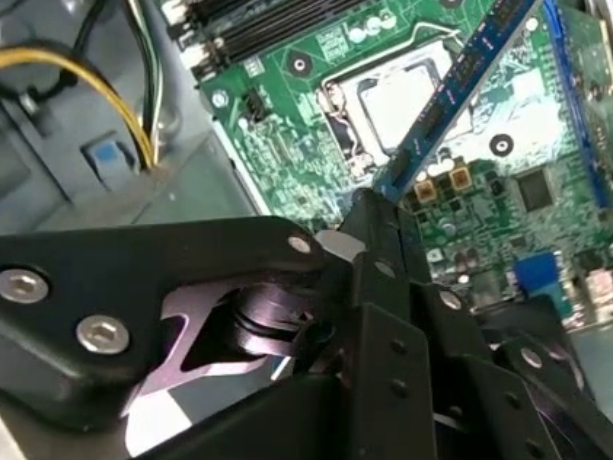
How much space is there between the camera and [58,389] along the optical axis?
0.070 m

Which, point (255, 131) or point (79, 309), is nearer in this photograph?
point (79, 309)

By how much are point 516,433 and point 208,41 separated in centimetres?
23.5

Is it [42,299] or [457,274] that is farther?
[457,274]

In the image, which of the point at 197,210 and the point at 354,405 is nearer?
the point at 354,405

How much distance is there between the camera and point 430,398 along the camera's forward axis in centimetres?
8.4

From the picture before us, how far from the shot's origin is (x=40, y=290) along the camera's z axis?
77mm

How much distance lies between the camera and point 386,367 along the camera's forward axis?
8.6cm

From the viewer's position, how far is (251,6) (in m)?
0.265

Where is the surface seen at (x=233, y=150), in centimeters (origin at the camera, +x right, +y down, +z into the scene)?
(-3.8, -4.2, 31.2)

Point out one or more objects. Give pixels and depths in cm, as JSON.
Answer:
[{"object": "CPU socket", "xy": [390, 96], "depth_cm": 27.4}]

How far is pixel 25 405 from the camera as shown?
0.240 ft

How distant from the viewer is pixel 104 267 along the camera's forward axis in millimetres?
87

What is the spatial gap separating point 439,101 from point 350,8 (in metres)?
0.099

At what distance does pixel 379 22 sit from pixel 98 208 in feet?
0.498

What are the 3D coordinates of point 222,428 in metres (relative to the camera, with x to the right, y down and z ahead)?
(-0.011, 0.025, 0.073)

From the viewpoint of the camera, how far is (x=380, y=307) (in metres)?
0.108

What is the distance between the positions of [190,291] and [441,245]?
0.776 ft
